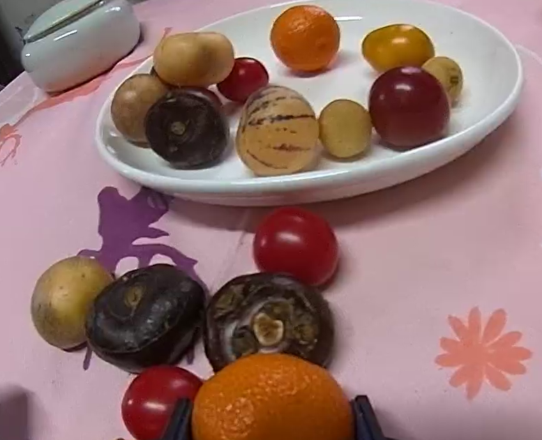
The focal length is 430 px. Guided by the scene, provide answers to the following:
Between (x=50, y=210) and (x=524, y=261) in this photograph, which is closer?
(x=524, y=261)

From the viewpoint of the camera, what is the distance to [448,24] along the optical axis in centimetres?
26.7

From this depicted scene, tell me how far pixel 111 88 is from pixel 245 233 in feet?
0.815

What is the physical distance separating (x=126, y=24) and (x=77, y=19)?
0.057 metres

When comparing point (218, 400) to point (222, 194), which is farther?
point (222, 194)

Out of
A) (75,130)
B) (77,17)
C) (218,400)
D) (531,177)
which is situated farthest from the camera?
(77,17)

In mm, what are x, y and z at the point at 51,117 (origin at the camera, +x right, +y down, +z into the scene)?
(-209, -107, 370)

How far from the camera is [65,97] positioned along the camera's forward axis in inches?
15.88

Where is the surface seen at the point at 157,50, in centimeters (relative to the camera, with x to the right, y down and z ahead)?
(-6.6, -10.2, 23.5)

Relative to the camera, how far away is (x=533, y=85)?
9.09 inches

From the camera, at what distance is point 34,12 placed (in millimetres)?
1168

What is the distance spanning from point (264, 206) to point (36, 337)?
12.8 centimetres

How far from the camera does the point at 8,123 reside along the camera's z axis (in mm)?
417

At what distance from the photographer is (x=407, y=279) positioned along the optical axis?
15.6 cm

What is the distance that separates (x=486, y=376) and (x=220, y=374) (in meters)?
0.086

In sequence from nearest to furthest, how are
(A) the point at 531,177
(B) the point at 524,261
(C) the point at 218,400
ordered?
1. (C) the point at 218,400
2. (B) the point at 524,261
3. (A) the point at 531,177

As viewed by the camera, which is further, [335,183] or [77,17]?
[77,17]

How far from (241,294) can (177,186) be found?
0.058 metres

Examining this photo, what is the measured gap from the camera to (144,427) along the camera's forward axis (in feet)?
0.396

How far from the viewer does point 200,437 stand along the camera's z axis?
9.8 centimetres

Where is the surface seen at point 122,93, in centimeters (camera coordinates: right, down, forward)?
(-8.6, -7.7, 23.4)

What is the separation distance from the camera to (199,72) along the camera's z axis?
226mm

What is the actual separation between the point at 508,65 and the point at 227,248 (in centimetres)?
18.2
